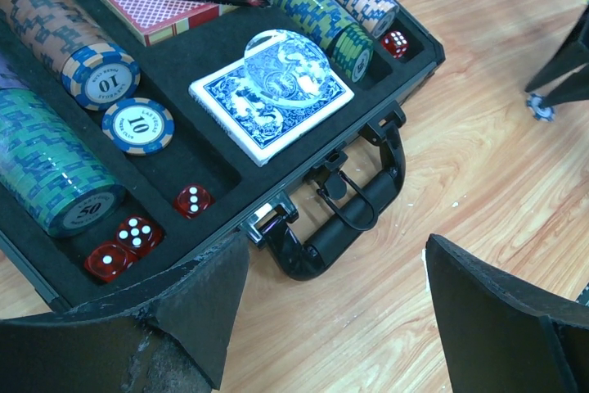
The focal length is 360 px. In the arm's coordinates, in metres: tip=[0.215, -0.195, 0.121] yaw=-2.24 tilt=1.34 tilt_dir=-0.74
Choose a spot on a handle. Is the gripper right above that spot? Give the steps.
Handle: pixel (306, 259)
Going straight down, the gripper lands at: (290, 289)
Offset right in the picture ≈ 0.005 m
Offset up in the picture ≈ 0.016 m
Picture right, in the arm's axes = (cos(yaw), sin(yaw)) = (cos(-2.24), sin(-2.24)) = (-0.620, -0.784)
Picture up, in the arm's axes = (-sin(yaw), cos(yaw)) = (0.784, -0.620)
Move = offset right · picture right + offset up · picture up = 0.005 · (-0.620, -0.784) + 0.016 · (0.784, -0.620) = (0.009, -0.014) m
New position = tip + move = (0.215, -0.195) + (0.009, -0.014) = (0.224, -0.209) m
Distance to move = √(0.009² + (-0.014)²) = 0.017 m
Lined up (within 0.02 m)? 0.017 < 0.02, so yes
